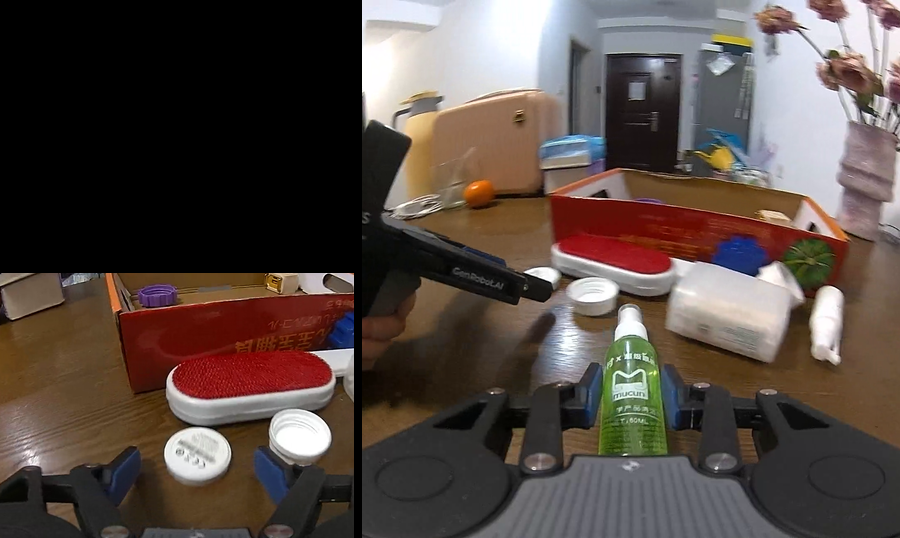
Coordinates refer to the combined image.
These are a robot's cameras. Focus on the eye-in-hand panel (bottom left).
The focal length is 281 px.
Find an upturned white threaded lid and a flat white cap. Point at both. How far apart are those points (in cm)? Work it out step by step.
Upturned white threaded lid: pixel (299, 435), depth ~ 16.4 cm
Flat white cap: pixel (197, 457), depth ~ 15.8 cm
Offset in the image plane ~ 6.4 cm
Depth offset = 16.4 - 15.8 = 0.6 cm
Distance = sqrt(offset in the image plane**2 + depth offset**2) = sqrt(6.4**2 + 0.6**2) = 6.4 cm
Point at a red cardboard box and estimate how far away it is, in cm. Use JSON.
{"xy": [237, 328], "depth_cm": 21.2}
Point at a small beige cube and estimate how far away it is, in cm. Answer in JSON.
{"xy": [281, 281], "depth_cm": 40.1}
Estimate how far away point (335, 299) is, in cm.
22.5
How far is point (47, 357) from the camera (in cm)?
26.8
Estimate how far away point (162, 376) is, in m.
0.218
